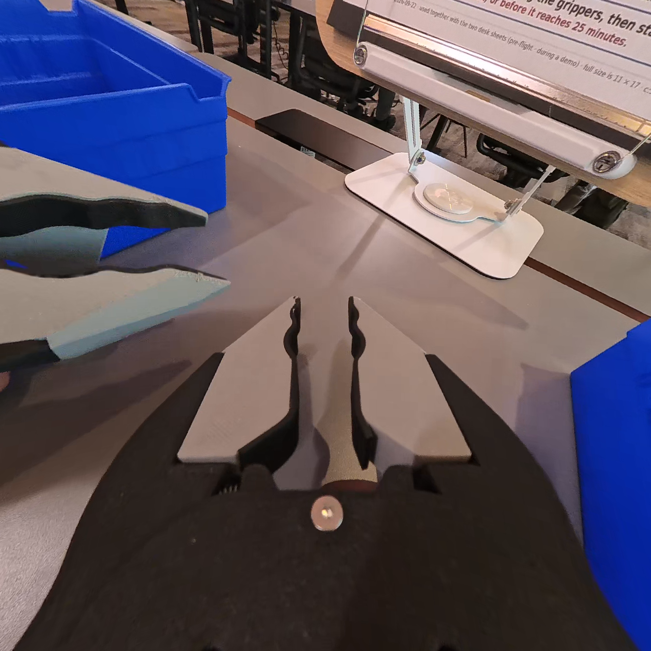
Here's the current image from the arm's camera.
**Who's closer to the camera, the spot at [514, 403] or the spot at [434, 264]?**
Closer: the spot at [514, 403]

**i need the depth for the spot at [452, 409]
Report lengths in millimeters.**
It's about 75 millimetres away.

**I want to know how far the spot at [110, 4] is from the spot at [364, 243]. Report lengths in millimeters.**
They're about 4790 millimetres apart.

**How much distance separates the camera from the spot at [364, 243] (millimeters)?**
Depth: 278 millimetres.

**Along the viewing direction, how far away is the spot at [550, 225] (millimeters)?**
361 millimetres.

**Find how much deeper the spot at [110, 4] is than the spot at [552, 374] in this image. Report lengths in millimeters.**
About 2657 millimetres further away.

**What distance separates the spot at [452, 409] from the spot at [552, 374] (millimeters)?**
It's about 208 millimetres.

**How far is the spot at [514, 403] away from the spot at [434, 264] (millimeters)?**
The distance is about 145 millimetres.

